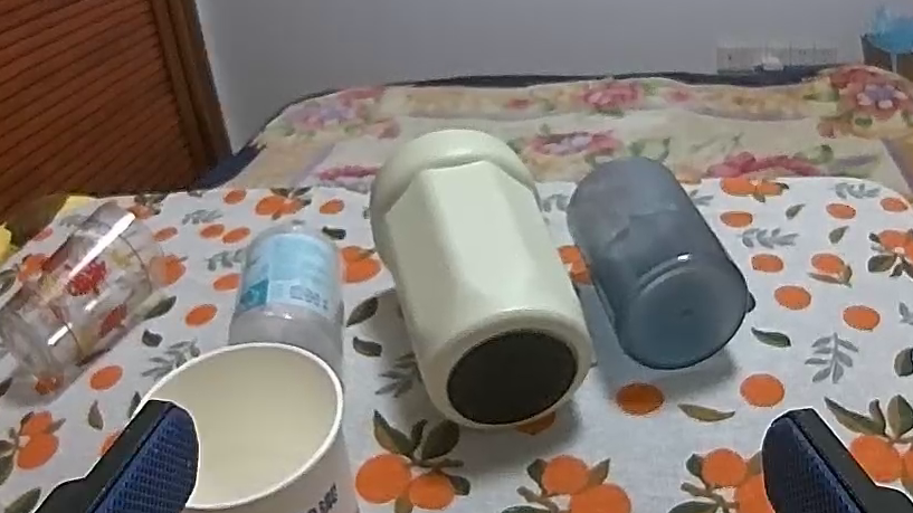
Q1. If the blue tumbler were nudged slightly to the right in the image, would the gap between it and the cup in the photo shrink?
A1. No

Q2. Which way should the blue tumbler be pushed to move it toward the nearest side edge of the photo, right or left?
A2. Right

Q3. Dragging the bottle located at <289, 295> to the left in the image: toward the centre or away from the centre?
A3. Away from the centre

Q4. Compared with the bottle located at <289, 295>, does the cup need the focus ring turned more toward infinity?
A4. No

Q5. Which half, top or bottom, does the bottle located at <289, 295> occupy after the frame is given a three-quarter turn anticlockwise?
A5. Top

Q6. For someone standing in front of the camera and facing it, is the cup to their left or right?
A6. Right

